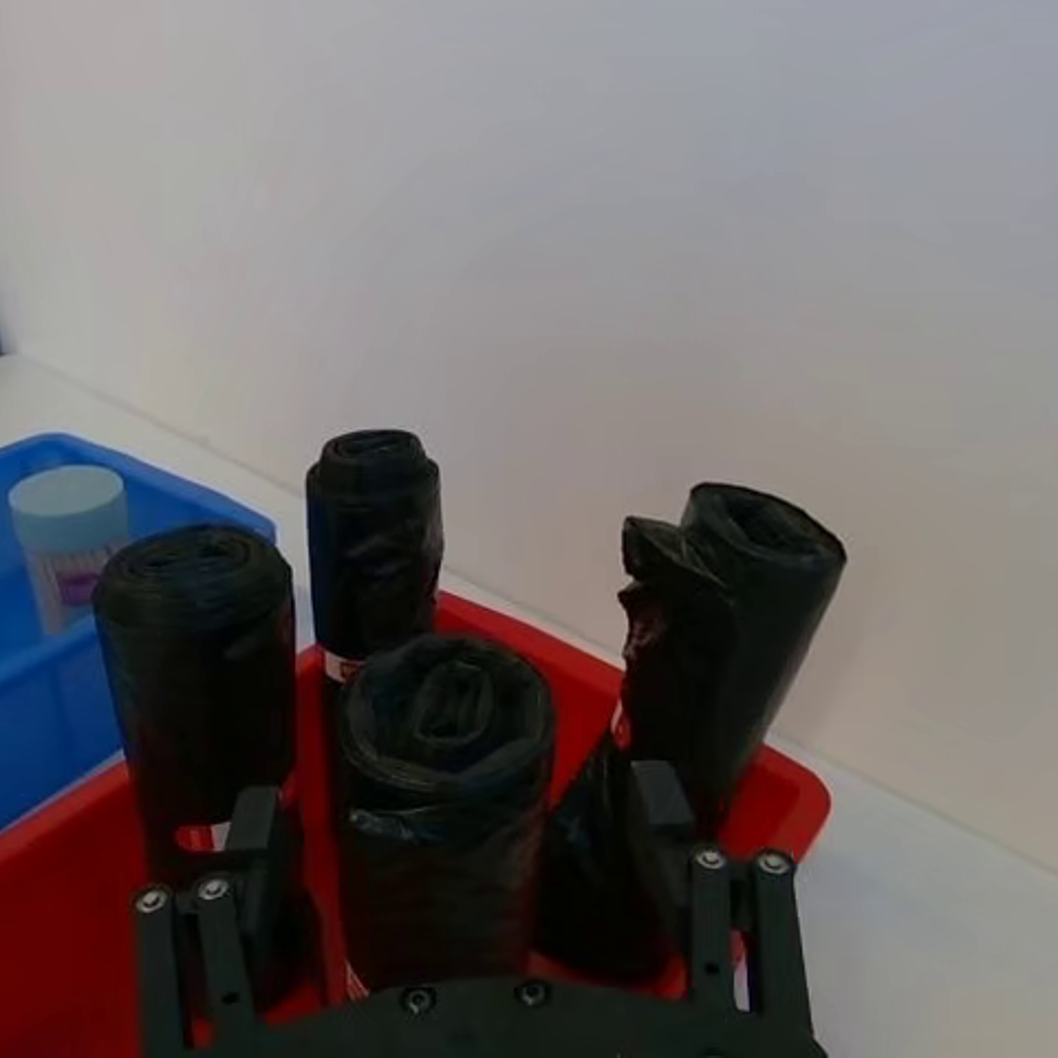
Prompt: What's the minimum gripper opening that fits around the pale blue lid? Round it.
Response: The real-world width of the pale blue lid is close to 5cm.

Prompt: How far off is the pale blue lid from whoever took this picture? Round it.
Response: From the look of it, the pale blue lid is 38cm from the camera.

